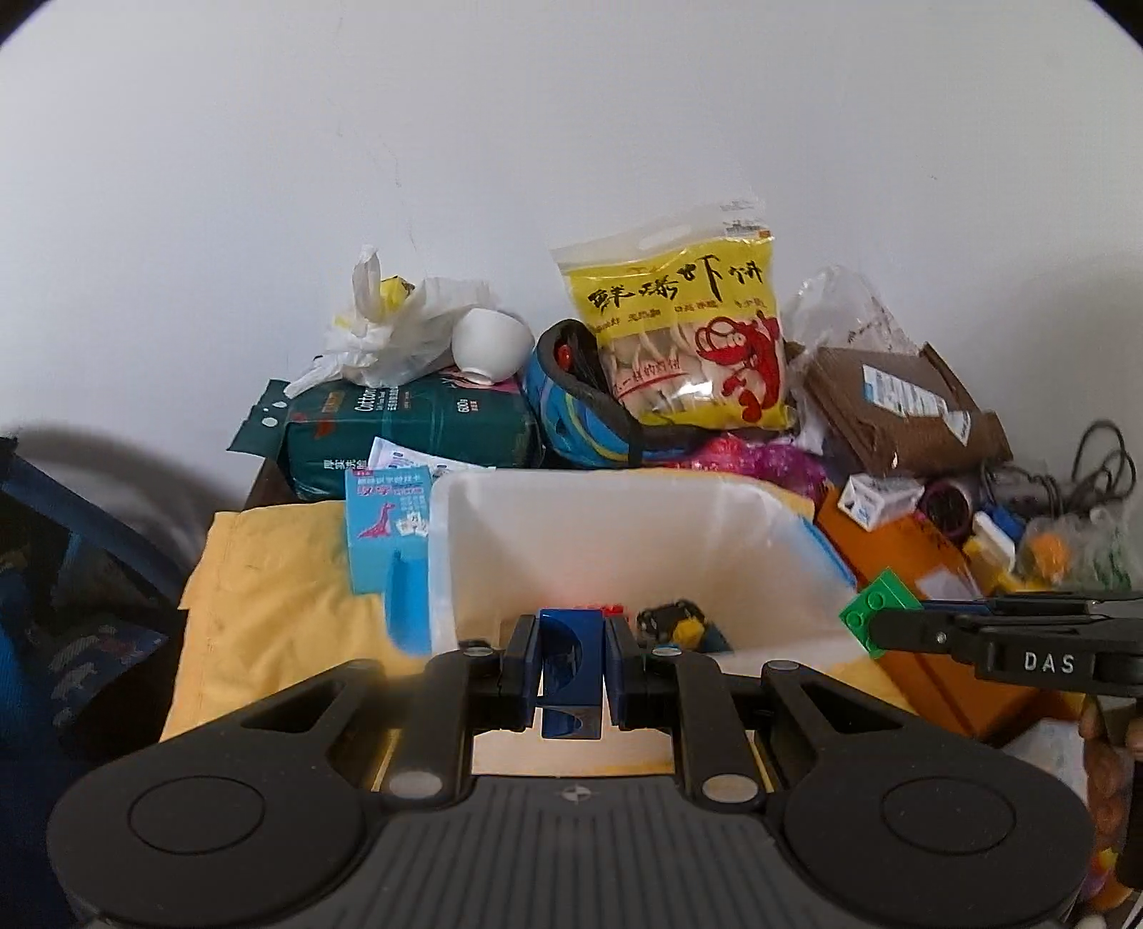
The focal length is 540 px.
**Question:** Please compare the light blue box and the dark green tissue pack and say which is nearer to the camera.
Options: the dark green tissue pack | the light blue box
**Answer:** the light blue box

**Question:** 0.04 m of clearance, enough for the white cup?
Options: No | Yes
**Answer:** No

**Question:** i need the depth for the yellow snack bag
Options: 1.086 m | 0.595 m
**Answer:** 0.595 m

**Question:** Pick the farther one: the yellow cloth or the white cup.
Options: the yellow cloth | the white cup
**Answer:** the white cup

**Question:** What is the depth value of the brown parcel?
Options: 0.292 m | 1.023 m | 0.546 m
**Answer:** 0.546 m

